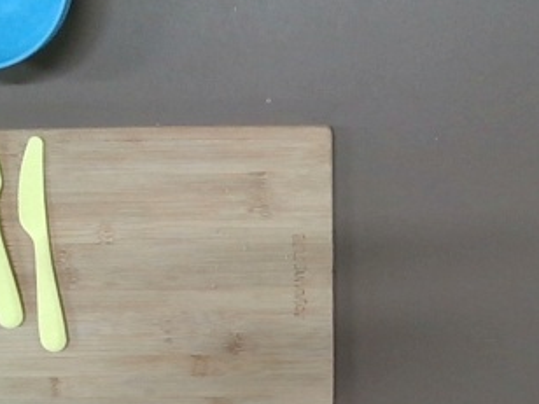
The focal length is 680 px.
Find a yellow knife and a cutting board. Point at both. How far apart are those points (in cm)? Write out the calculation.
Yellow knife: at (32, 184), depth ≈ 52.5 cm
Cutting board: at (191, 233), depth ≈ 53.4 cm
Difference across the image ≈ 12.8 cm
Depth difference = 53.4 - 52.5 = 0.9 cm
Total distance = √(difference across the image² + depth difference²) = √(12.8² + 0.9²) = 12.8 cm
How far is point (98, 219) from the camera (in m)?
0.532
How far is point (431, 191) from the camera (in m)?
0.538
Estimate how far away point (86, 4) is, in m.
0.512
